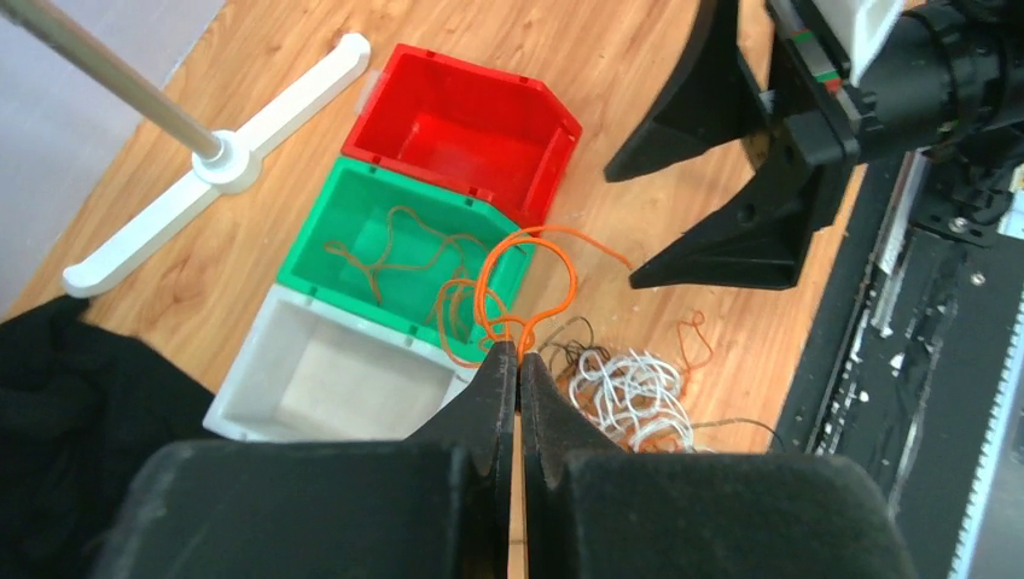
* **the red bin measured length:** 0.183 m
* **direct distance the red bin at column 467, row 127–the cloth at column 100, row 403:** 0.420 m
